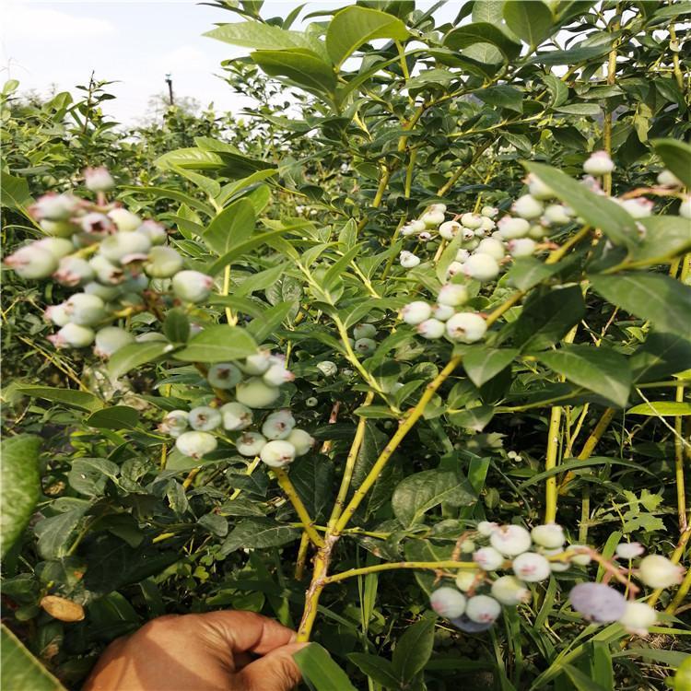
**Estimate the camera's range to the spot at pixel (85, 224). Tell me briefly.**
Depth: 31.4 centimetres.

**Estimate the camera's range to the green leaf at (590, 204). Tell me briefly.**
Depth: 30.3 centimetres.

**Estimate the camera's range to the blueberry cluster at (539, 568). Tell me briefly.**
Depth: 35.2 centimetres.

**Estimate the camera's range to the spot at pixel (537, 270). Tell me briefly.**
Depth: 32.7 centimetres.

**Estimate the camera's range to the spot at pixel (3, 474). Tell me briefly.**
Depth: 37.6 centimetres.

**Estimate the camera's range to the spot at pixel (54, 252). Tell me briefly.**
Depth: 32.2 centimetres.

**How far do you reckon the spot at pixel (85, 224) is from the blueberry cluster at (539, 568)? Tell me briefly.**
Around 22.5 centimetres, point to point.

